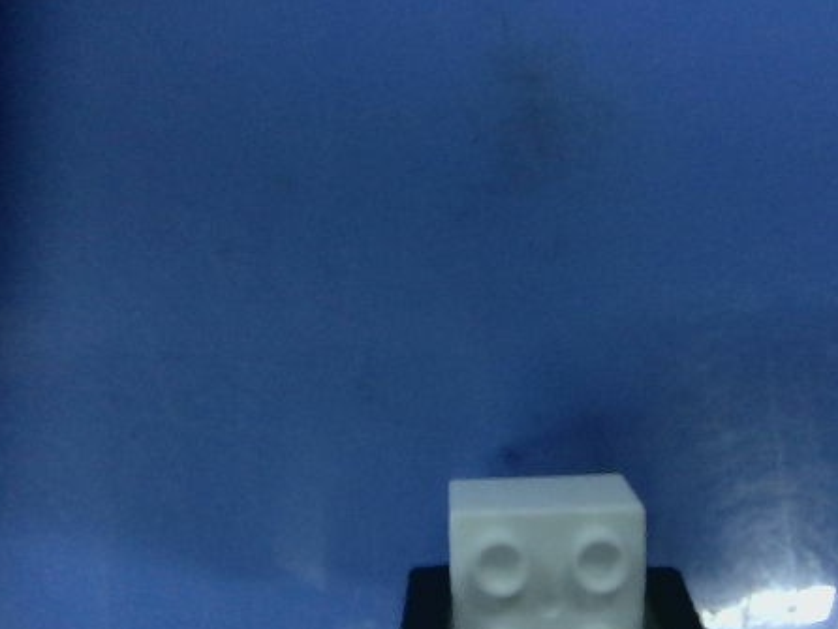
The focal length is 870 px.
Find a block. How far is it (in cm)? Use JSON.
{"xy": [545, 549], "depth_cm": 13.9}
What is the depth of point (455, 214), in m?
0.162
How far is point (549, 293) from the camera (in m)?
0.162
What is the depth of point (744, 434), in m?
0.164
